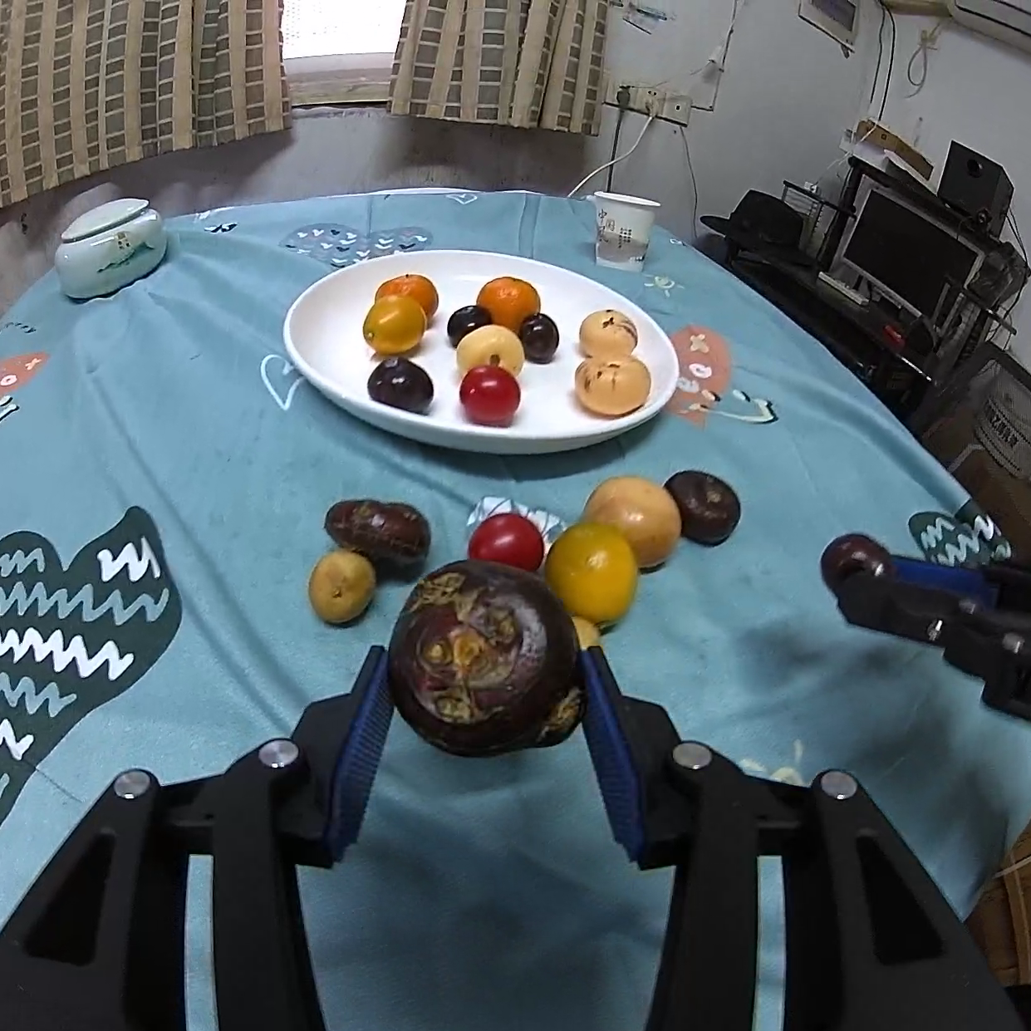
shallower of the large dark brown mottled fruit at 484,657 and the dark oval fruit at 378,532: large dark brown mottled fruit
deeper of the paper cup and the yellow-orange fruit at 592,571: paper cup
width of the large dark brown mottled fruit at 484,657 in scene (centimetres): 4.3
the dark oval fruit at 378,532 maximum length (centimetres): 4.2
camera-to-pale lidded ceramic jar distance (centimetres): 35.7
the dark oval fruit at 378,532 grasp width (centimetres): 2.2
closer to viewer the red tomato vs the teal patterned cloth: red tomato
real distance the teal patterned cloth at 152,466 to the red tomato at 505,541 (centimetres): 19.7
